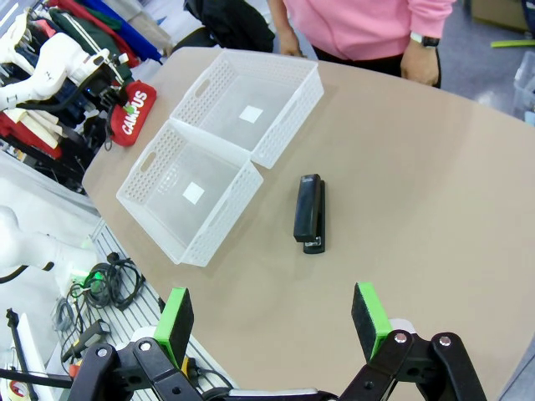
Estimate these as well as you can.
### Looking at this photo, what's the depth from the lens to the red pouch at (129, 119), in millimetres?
I'd say 811 millimetres.

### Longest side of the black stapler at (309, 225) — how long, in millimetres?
I'd guess 119 millimetres.

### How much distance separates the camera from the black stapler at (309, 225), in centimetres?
About 41.0 centimetres from the camera.

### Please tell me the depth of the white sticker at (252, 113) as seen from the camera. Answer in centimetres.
63.2 centimetres from the camera.

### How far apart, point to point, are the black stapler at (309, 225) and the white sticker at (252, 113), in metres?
Approximately 0.330 metres.

